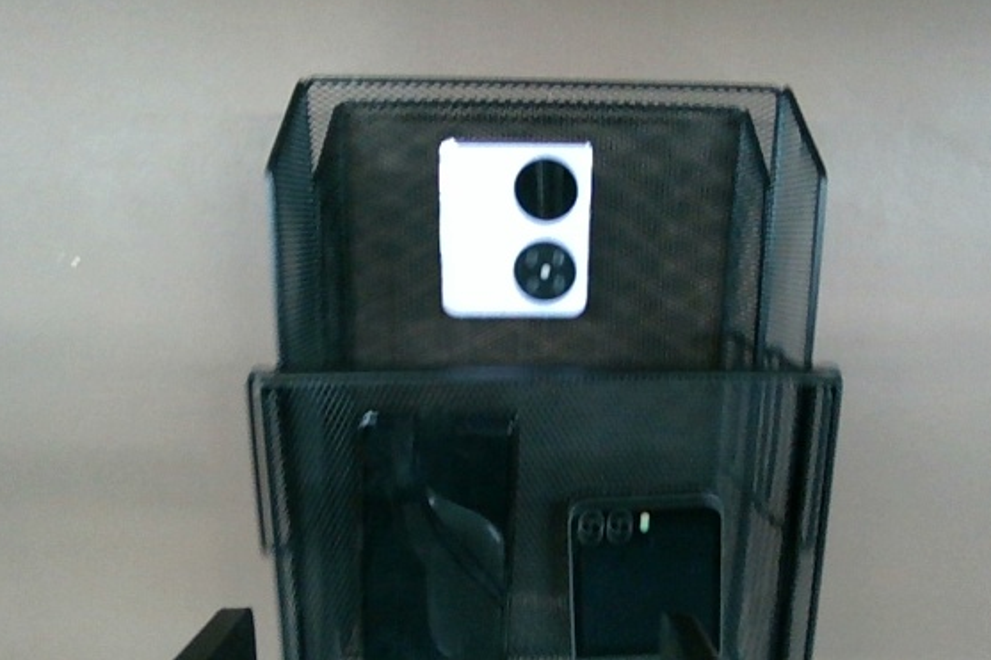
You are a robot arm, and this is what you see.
how wide would u say the lilac-white phone at column 515, row 225 is
Measure in centimetres.

7.5 centimeters.

How far is the long phone at column 436, row 564 located from the lilac-white phone at column 515, row 225 (centimetres)?

17.1 centimeters.

I'm about to grab the small black phone at column 646, row 573. How wide is it (centimetres)?

7.0 centimeters.

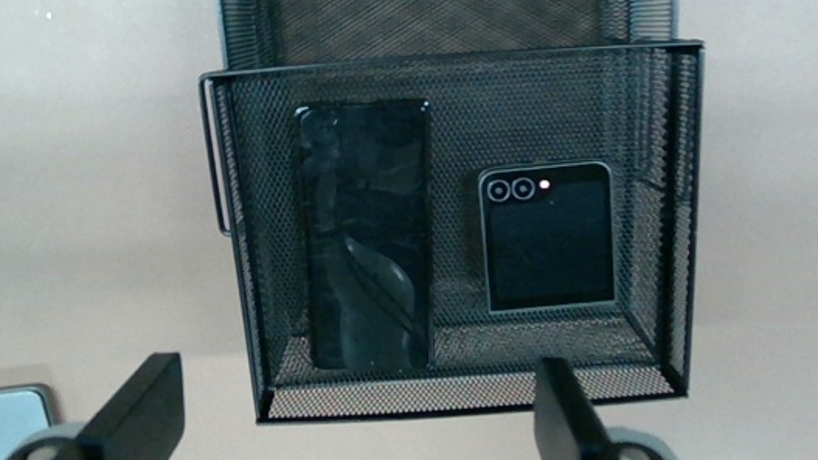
how wide would u say the squarish black phone at column 548, row 235 is
Measure in centimetres.

7.0 centimeters.

How far is the slim phone at column 362, row 252 located from the squarish black phone at column 548, row 235 (centimetres)?

10.4 centimeters.

